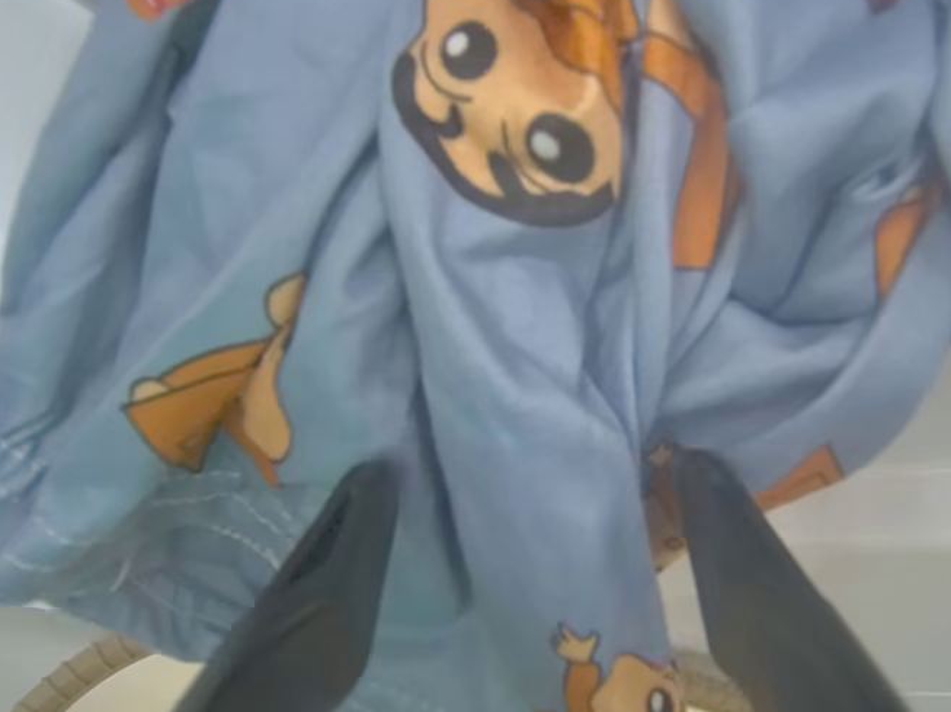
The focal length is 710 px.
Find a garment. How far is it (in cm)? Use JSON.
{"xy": [560, 157], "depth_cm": 8.0}
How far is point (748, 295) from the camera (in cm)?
8.8
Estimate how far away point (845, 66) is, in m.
0.08
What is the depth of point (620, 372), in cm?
8.5
